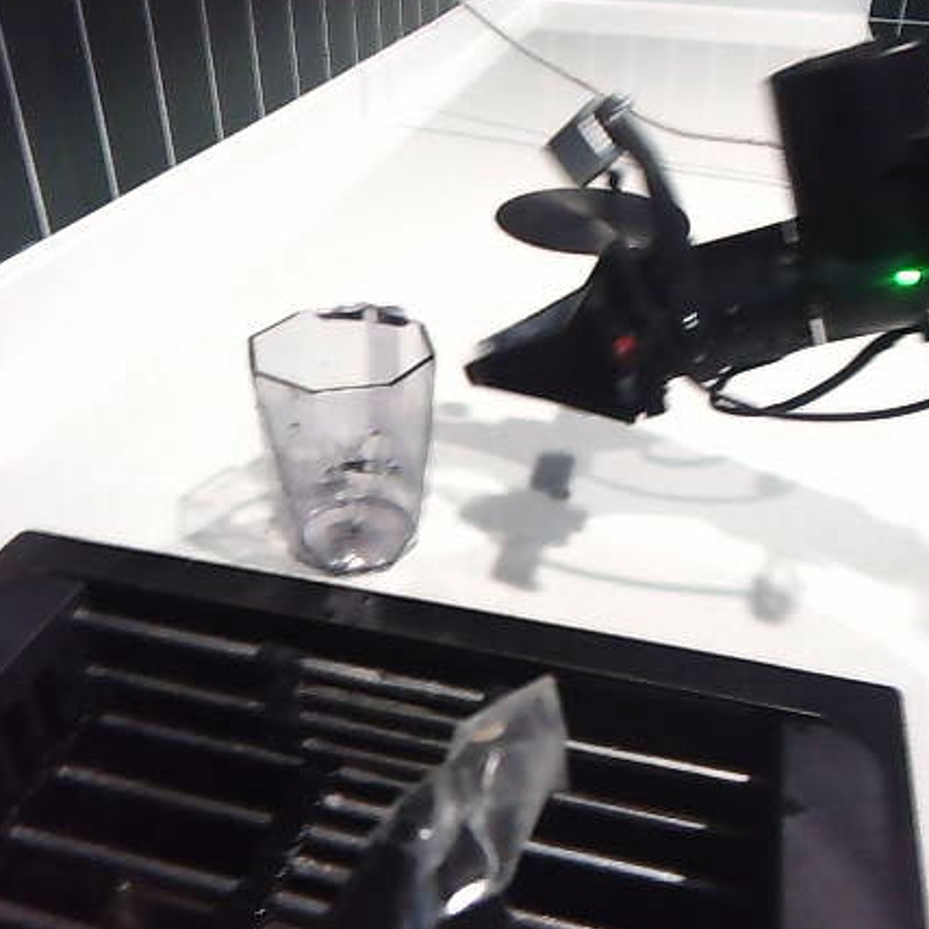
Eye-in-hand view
> please estimate depth for the smooth white counter at (856, 550)
I need it in millimetres. No need to be exact.
485 mm
> For my lab report, what is the width of the mug at (346, 439)? I need it in millimetres. No need to be exact.
70 mm
> Which one's further back, the mug at (346, 439) or the sink at (834, 791)?
the mug
> Tell me how long the mug at (346, 439) is, end to end. I need it in millimetres. No need to be exact.
122 mm
